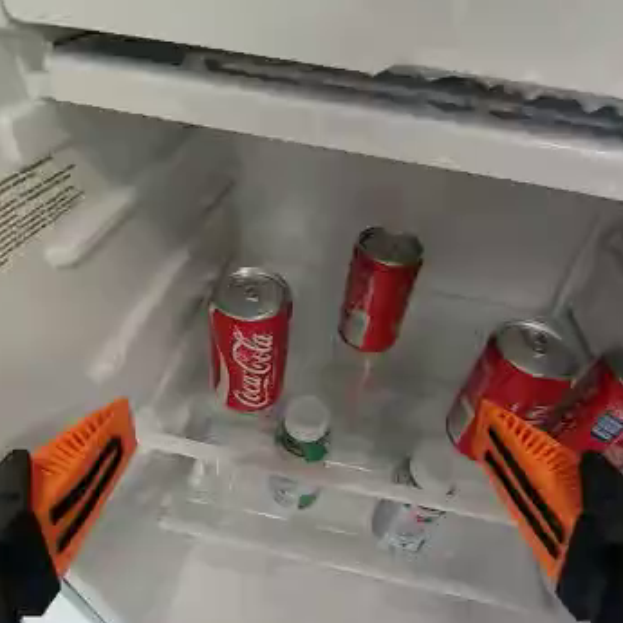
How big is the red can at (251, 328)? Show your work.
Physical span: about 11.0 cm
Edge pixels: (251, 268), (251, 410)
Span in the image = 410 - 268 = 142 px
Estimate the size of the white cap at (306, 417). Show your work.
Physical span: about 3.9 cm
Edge pixels: (306, 396), (306, 441)
Span in the image = 441 - 396 = 45 px
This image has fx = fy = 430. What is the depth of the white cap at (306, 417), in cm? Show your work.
Distance from the camera = focal length * physical span / span in the image = 430 * 3.9 / 45 = 37.3 cm
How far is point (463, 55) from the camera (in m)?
0.127
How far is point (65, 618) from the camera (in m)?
0.555
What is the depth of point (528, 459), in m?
0.141
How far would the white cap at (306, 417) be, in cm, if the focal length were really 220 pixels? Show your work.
Distance from the camera = focal length * physical span / span in the image = 220 * 3.9 / 45 = 19.1 cm
